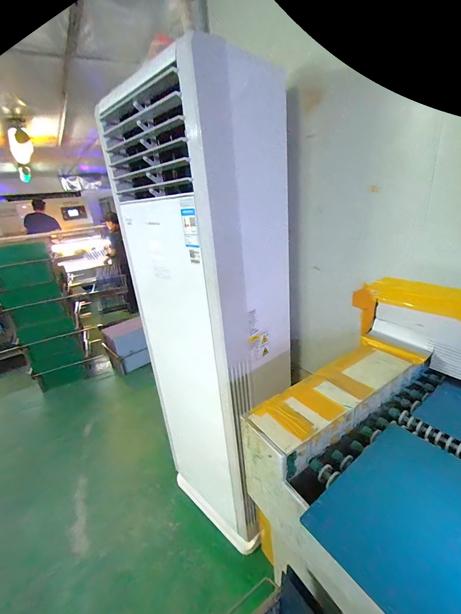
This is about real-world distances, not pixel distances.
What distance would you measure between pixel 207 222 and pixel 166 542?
4.968 feet

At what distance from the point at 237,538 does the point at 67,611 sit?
0.723 m

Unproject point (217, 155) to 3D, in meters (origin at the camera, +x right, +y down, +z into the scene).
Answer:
(-0.035, -0.396, 0.729)

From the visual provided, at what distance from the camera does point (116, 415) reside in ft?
7.204

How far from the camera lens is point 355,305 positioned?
3.248 feet

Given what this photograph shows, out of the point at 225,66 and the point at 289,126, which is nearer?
the point at 225,66

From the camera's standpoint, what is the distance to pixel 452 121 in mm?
670

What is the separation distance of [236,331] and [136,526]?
1.207m

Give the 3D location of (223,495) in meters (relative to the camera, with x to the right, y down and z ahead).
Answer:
(-0.036, 0.936, 1.382)

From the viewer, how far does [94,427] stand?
2.137 meters

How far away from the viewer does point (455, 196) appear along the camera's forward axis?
69.5 centimetres

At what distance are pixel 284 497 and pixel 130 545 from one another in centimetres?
117.2

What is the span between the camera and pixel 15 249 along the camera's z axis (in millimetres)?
2268

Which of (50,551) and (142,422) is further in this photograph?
(142,422)

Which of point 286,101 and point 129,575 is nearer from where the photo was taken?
point 286,101

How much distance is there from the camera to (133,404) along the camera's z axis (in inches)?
88.23

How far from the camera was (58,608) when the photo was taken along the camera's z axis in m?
1.122

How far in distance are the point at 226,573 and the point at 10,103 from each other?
2649mm

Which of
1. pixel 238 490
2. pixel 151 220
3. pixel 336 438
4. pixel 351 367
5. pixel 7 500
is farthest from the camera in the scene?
pixel 7 500

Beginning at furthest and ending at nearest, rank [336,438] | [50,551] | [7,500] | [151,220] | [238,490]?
[7,500] > [50,551] > [238,490] > [151,220] > [336,438]

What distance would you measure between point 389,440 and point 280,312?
1.726 feet

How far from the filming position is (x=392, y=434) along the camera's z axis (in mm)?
647

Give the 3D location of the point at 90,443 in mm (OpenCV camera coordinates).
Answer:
(-1018, 993, 2030)
